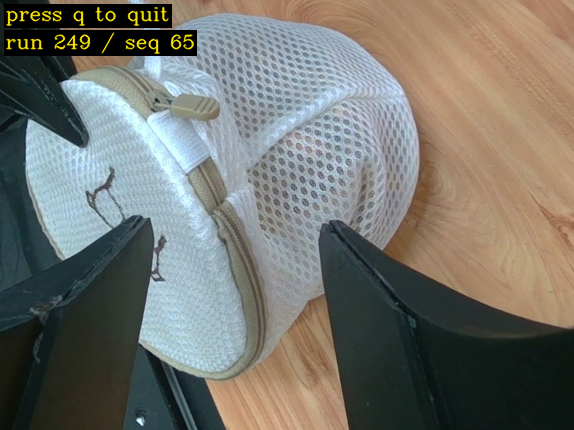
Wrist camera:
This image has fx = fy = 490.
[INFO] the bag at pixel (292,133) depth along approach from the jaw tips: 0.06 m
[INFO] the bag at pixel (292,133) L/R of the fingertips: right
